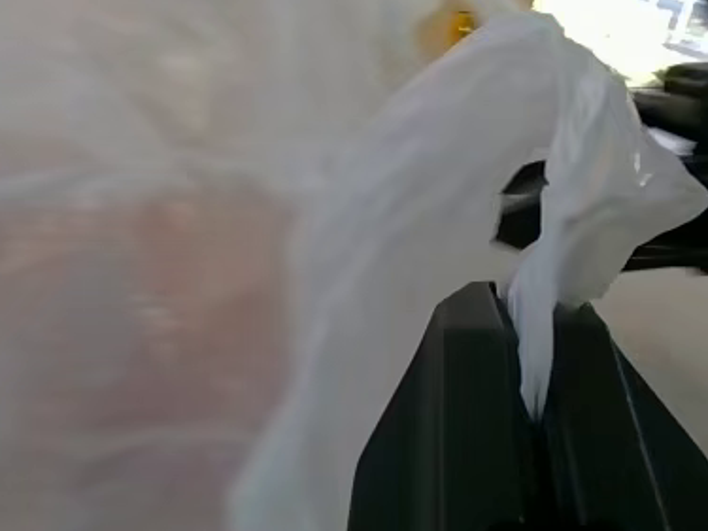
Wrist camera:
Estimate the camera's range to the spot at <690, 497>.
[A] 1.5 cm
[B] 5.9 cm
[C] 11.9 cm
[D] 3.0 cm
B
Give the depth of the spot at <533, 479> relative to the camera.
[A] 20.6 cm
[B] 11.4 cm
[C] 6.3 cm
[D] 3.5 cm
C
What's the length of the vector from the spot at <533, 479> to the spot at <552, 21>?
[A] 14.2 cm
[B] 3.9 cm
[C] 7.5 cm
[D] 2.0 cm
C
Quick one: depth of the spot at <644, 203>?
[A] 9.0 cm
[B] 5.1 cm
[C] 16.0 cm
A
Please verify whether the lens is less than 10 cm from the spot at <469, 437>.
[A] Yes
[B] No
A
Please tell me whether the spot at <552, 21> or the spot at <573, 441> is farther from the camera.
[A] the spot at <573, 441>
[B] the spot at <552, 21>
B
